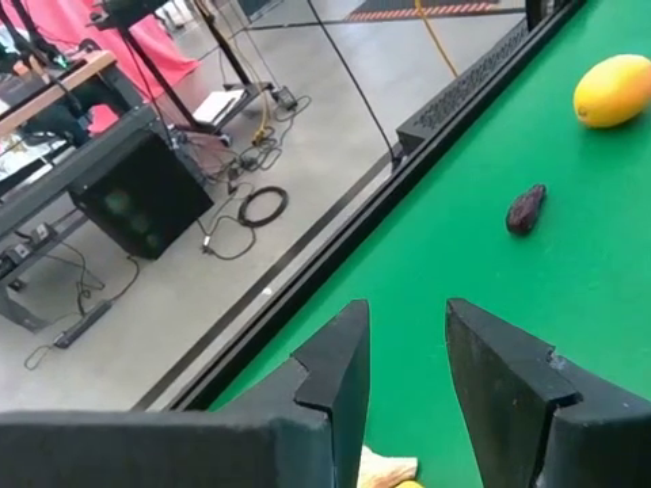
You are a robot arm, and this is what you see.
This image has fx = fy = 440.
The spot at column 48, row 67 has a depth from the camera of 215.5 cm.
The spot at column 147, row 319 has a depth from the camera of 204.2 cm.
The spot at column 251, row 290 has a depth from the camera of 185.0 cm.
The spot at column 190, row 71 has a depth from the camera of 401.5 cm.
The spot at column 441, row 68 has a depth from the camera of 246.4 cm.
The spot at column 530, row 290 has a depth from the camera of 31.8 cm.
